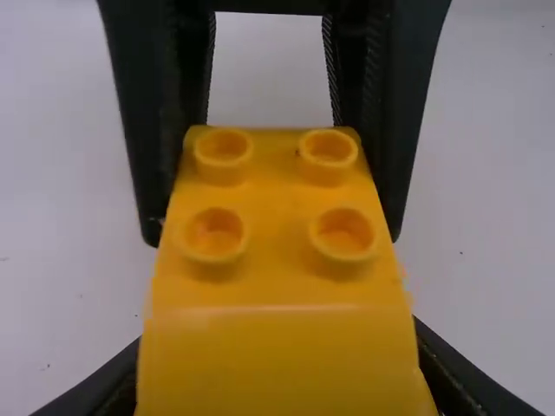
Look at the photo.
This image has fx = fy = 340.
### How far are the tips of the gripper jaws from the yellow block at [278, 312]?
Something like 2.2 inches.

